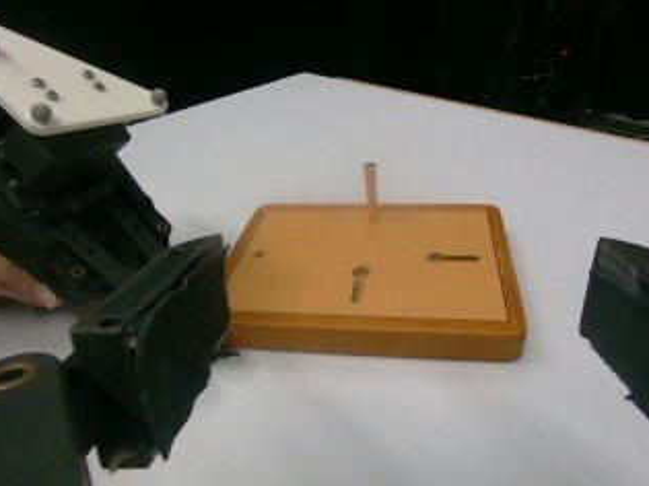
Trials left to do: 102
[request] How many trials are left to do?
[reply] There are 102 trials left to do.
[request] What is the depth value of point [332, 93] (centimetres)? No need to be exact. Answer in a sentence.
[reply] Point [332, 93] sits 62 cm from the camera.
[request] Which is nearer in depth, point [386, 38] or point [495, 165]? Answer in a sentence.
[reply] Of point [386, 38] and point [495, 165], the shallower in depth is point [495, 165].
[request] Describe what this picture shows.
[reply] A wooden board with a thin upright peg and keyhole-shaped slots sits on a white table, with dark gripper parts around it.
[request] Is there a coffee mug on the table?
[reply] No, there isn't.
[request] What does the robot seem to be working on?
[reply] It seems to be doing a manipulation task with the peg and the slotted board.
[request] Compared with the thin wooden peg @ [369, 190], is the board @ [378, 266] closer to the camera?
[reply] Yep.
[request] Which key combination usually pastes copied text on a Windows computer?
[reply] Ctrl+V
